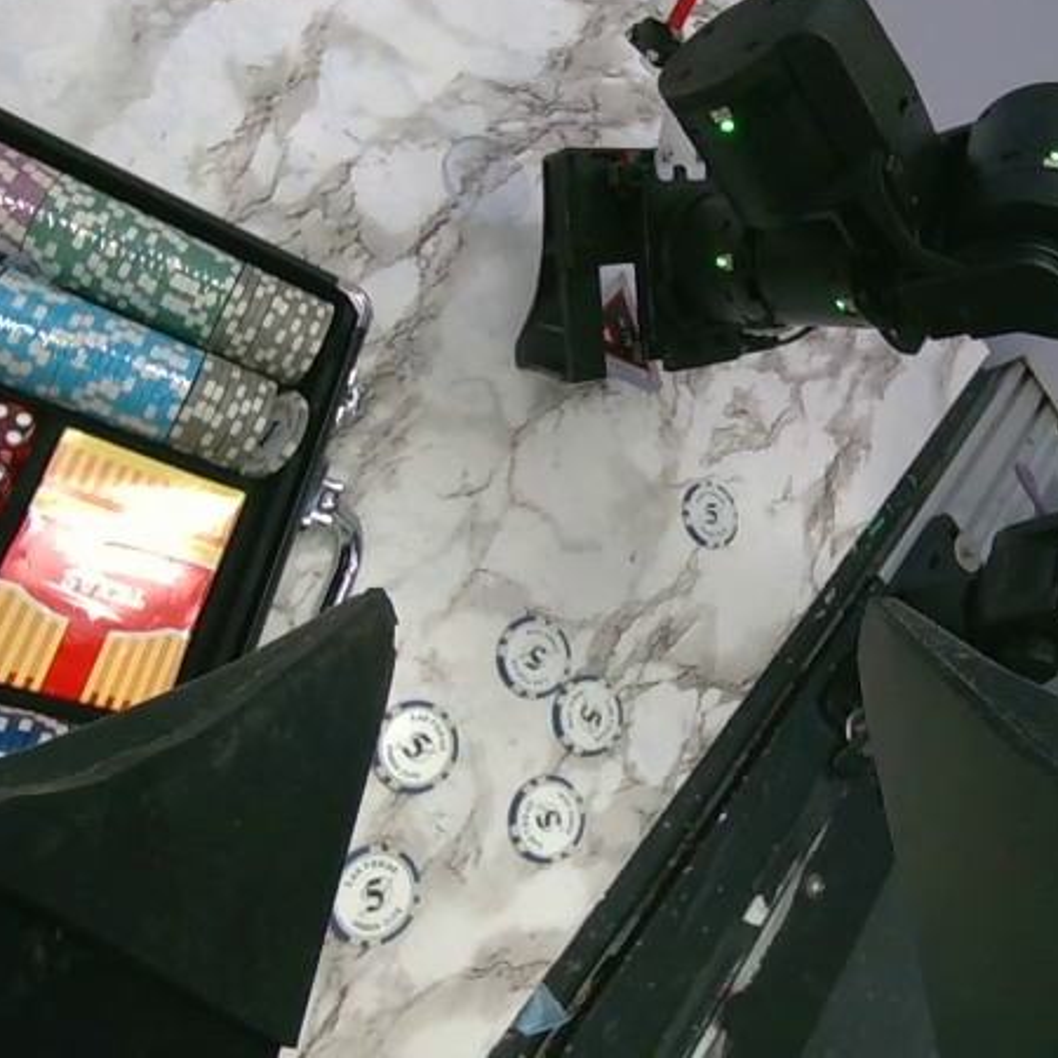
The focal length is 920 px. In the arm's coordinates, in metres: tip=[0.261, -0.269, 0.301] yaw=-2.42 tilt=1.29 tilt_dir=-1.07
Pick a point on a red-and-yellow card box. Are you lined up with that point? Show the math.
Red-and-yellow card box: at (85, 617)
Spot straight below the gripper: (229, 745)
Error right in the image ≈ -0.060 m
Error up in the image ≈ 0.038 m
Image right, in the arm's axes = (cos(yaw), sin(yaw)) = (cos(-2.42), sin(-2.42)) = (-0.751, -0.661)
Image up, in the arm's axes = (-sin(yaw), cos(yaw)) = (0.661, -0.751)
Move = error right × image right + error up × image up = -0.060 × (-0.751, -0.661) + 0.038 × (0.661, -0.751) = (0.070, 0.011) m
Target = tip + move = (0.261, -0.269) + (0.070, 0.011) = (0.331, -0.258) m
Length of the move = √(0.070² + 0.011²) = 0.071 m
Lined up (within 0.02 m)? 0.071 ≥ 0.02, so no
